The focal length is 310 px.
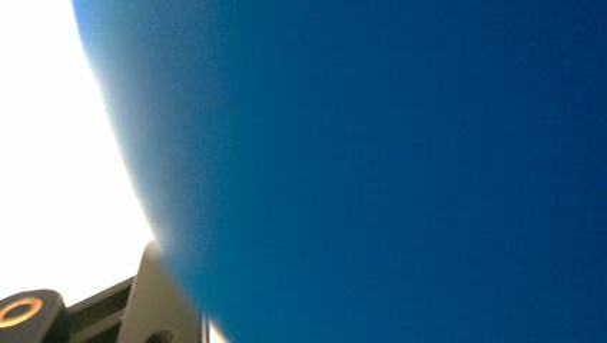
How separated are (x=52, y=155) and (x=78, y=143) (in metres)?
0.02

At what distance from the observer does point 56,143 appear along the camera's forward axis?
20.7 centimetres

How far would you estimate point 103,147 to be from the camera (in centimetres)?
20.5

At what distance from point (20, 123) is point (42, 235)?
0.10m

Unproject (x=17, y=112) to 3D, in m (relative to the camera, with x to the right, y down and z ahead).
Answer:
(-0.207, -0.043, 0.224)

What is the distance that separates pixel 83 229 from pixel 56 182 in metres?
0.04

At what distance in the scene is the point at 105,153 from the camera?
203 mm

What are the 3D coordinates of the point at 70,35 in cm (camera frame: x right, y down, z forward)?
(-21.7, -12.8, 28.9)

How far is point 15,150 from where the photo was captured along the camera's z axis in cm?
20.2

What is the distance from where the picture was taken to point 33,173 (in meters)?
0.19

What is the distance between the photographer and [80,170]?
19.4 cm

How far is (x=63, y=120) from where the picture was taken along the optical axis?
22.0 centimetres

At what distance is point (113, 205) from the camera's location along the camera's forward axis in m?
0.18

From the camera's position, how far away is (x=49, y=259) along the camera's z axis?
0.16m

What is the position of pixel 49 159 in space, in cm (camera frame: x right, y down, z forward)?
(-16.3, -0.8, 19.8)
